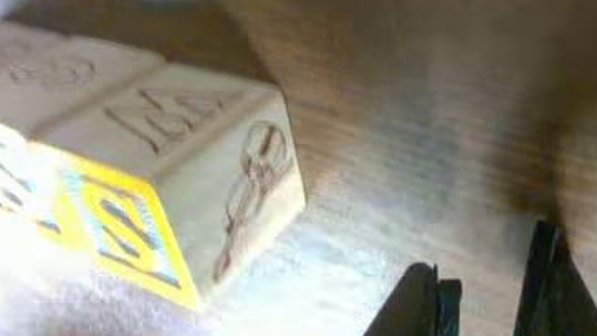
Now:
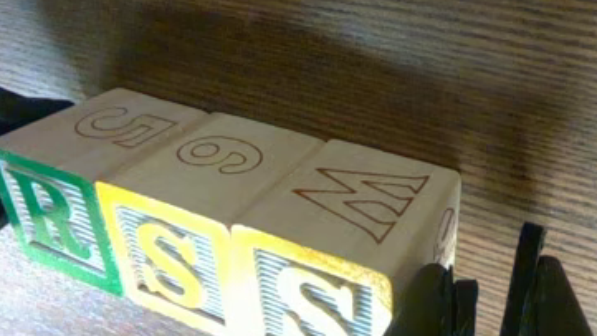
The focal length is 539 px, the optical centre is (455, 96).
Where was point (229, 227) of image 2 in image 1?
[27, 139]
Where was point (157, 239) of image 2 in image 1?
out of view
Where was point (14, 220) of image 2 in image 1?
out of view
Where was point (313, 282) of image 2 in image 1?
[103, 193]
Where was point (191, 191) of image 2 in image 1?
[10, 106]
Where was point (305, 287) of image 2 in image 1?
[100, 198]
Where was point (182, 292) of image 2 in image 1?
[22, 204]
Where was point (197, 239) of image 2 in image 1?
[12, 152]
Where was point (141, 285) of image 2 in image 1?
out of view
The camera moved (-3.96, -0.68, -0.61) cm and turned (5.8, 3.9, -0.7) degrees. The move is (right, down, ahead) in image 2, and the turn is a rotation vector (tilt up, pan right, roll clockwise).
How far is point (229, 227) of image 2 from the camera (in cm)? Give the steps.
Same point in image 1: (27, 139)
Lens distortion: small
With the camera's turn undone = (27, 139) rotated by (-5.8, -3.9, 0.7) degrees = (-44, 193)
Shift in x = -44 - 229 = -273 px
Pixels from centre = -44 - 455 = -499 px
Depth = (focal length · move right - pixels from centre · move ahead) / shift = (539 · (-3.96) - (-499) · (-0.61)) / (-273) = (-2134.44 - 304.39) / (-273) = -2438.83 / (-273) = 8.9 cm
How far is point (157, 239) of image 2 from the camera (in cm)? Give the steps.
Same point in image 1: out of view, so can't triangulate
Depth ≈ 9.7 cm
